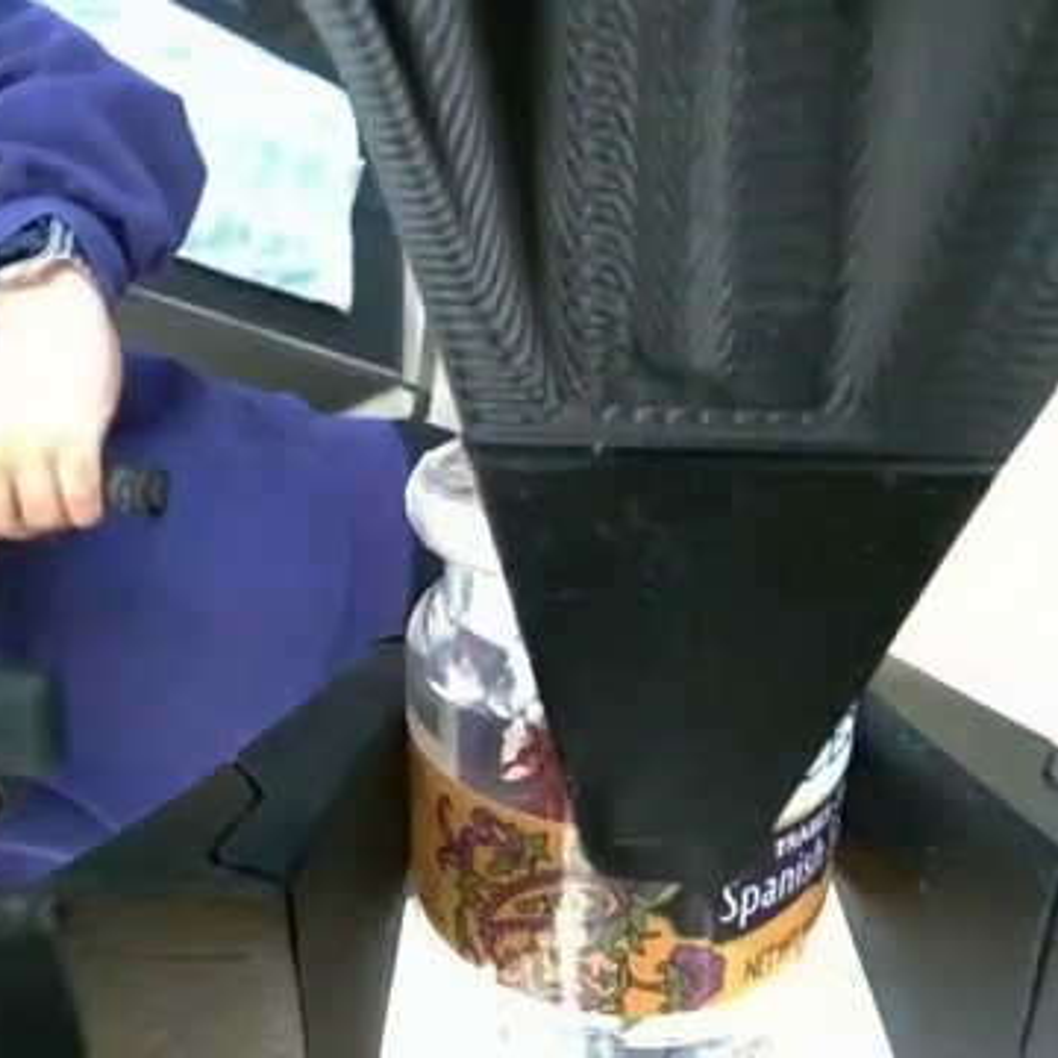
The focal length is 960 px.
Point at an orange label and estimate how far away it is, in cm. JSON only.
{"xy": [677, 950], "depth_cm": 7.7}
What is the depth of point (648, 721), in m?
0.07
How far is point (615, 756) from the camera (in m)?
0.07
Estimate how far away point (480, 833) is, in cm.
7.9
